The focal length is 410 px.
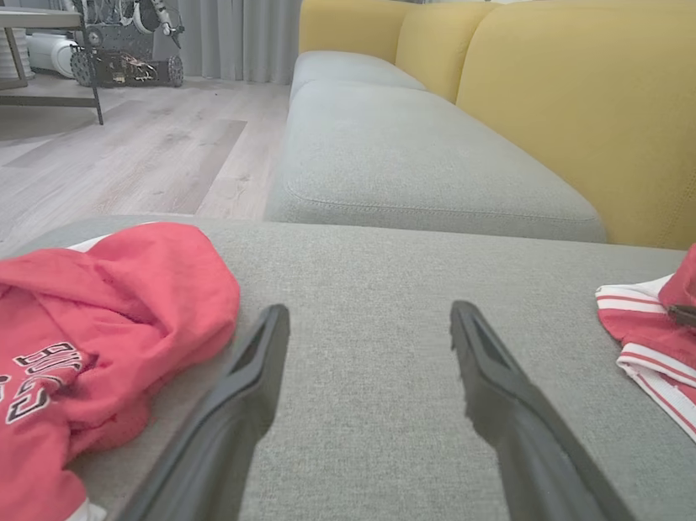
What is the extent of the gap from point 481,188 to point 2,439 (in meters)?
0.628

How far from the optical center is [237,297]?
0.264 m

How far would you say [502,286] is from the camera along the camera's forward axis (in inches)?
13.44

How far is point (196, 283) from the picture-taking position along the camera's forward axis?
252 mm

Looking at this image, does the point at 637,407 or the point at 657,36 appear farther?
the point at 657,36

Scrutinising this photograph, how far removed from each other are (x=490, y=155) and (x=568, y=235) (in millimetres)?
224

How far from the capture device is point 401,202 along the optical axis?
60.9 centimetres

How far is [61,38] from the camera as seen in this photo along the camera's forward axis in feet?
9.054

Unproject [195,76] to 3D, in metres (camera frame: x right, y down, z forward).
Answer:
(-1.228, -1.495, 3.426)

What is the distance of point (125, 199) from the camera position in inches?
51.84

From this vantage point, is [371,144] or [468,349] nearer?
[468,349]

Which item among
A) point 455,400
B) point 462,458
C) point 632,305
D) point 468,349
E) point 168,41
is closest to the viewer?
point 468,349

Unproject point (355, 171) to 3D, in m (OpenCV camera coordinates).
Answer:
(0.013, -0.138, 0.650)

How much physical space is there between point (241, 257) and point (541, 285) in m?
0.263

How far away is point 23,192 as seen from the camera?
129.3 cm

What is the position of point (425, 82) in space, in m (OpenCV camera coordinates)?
(0.357, -0.816, 1.902)

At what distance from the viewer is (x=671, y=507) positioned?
18.4 centimetres

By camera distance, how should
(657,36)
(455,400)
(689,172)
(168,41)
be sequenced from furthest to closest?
1. (168,41)
2. (657,36)
3. (689,172)
4. (455,400)

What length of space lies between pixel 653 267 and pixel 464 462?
0.347m

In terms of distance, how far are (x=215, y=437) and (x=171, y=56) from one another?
3.456m

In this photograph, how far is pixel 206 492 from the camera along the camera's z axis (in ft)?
0.194

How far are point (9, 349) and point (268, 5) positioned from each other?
12.077 feet

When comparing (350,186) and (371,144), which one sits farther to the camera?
(371,144)
